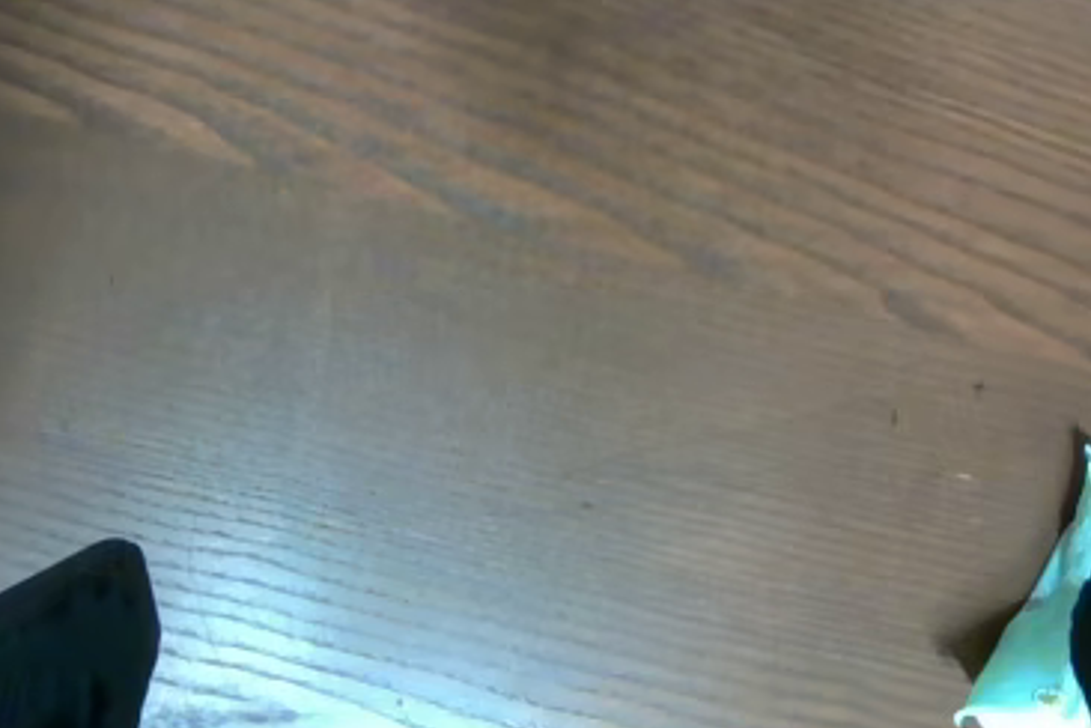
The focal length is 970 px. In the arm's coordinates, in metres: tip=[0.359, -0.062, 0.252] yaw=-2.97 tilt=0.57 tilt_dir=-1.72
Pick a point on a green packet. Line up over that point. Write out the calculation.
Green packet: pixel (1029, 711)
Where the gripper would land: (460, 405)
Gap right in the picture ≈ 0.223 m
Gap up in the picture ≈ -0.120 m
Picture right, in the arm's axes = (cos(yaw), sin(yaw)) = (cos(-2.97), sin(-2.97)) = (-0.985, -0.171)
Picture up, in the arm's axes = (-sin(yaw), cos(yaw)) = (0.171, -0.985)
Move = gap right · picture right + gap up · picture up = 0.223 · (-0.985, -0.171) + (-0.120) · (0.171, -0.985) = (-0.240, 0.080) m
New position = tip + move = (0.359, -0.062) + (-0.240, 0.080) = (0.119, 0.018) m
Length of the move = √((-0.240)² + 0.080²) = 0.253 m
Lined up to begin with (within 0.02 m)? 0.253 ≥ 0.02, so no
